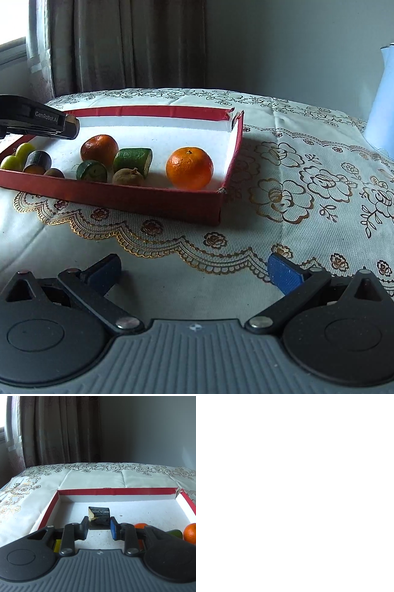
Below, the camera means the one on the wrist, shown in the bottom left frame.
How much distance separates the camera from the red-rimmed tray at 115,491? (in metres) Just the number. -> 0.257
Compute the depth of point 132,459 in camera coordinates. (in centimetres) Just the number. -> 107.8
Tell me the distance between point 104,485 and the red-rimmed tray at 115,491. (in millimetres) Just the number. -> 84
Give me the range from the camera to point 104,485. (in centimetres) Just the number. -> 33.6
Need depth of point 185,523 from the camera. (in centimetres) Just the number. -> 19.2
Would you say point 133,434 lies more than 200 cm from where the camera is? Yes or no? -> no
